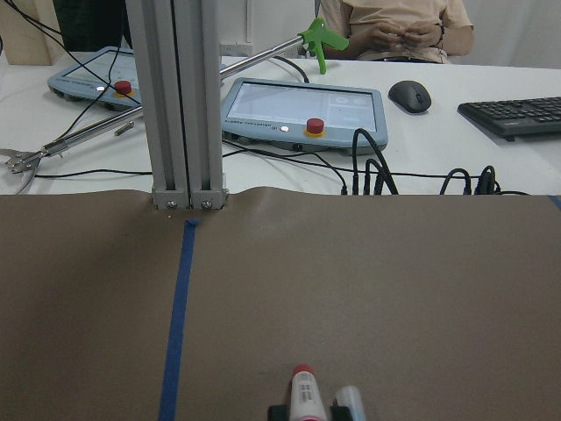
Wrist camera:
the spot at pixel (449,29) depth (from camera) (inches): 58
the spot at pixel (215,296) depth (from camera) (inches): 13
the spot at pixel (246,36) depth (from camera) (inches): 84
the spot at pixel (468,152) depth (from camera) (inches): 29
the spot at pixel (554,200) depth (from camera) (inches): 18
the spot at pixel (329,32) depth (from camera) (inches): 37
